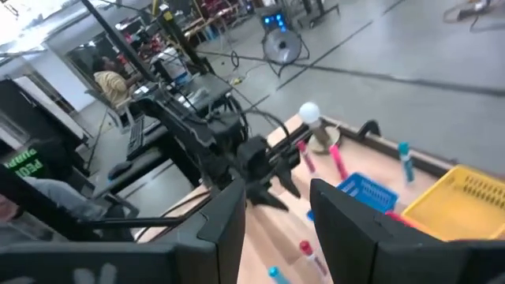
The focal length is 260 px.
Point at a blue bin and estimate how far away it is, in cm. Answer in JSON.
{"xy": [358, 186], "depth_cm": 57.8}
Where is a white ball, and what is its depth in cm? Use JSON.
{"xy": [309, 113], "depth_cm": 69.4}
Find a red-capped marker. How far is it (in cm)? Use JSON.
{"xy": [305, 248], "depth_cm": 43.0}
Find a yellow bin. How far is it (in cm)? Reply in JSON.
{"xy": [456, 212], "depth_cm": 46.6}
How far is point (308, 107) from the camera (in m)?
0.692
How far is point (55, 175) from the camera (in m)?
1.491
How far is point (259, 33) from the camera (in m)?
5.564
